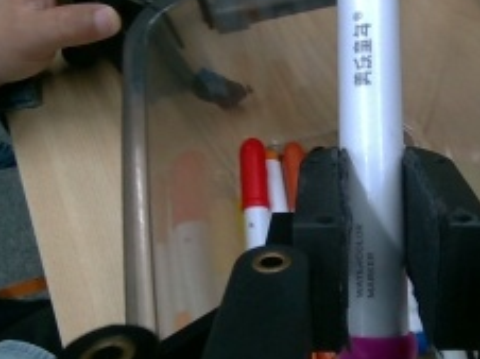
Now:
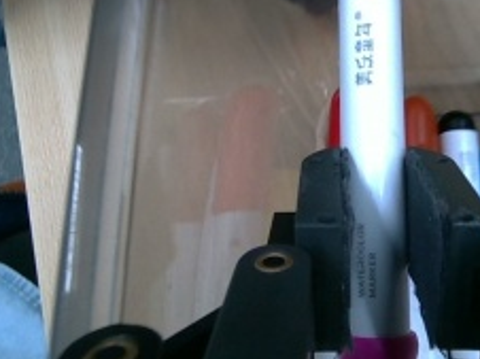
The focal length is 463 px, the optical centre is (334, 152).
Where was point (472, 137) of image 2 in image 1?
hidden
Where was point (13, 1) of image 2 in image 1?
[19, 132]
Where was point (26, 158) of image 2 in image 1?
[38, 230]
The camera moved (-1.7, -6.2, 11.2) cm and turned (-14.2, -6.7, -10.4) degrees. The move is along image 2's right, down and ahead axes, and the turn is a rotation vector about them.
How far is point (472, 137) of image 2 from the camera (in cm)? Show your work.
In image 1: hidden, so can't triangulate
Estimated depth ≈ 17.3 cm
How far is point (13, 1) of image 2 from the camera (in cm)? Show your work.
In image 1: (19, 132)
Lens distortion: small
Corrected for the turn = (19, 132) rotated by (14.2, 6.7, 10.4) degrees = (97, -33)
Disparity in x = 97 - 13 = 84 px
Pixels from centre = 97 - 334 = -237 px
Depth = (focal length · move right - pixels from centre · move ahead) / disparity = (463 · (-1.7) - (-237) · 11.2) / 84 = (-787.1 - (-2654.4)) / 84 = 1867.3 / 84 = 22.2 cm
